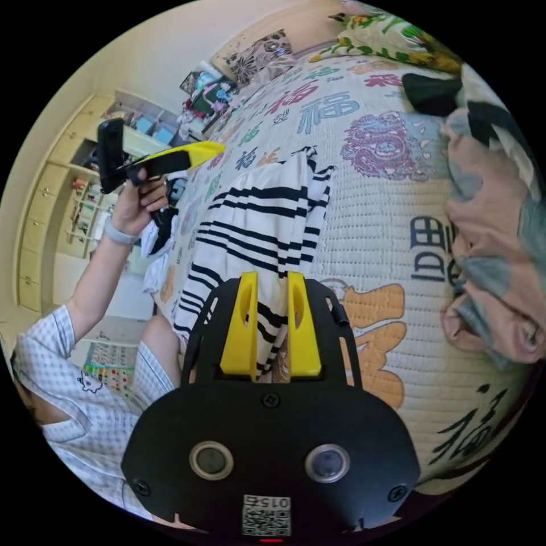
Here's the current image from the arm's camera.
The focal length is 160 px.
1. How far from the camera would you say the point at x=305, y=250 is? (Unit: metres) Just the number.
0.169
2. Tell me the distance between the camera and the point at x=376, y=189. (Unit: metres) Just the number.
0.132
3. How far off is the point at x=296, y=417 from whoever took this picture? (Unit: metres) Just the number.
0.039
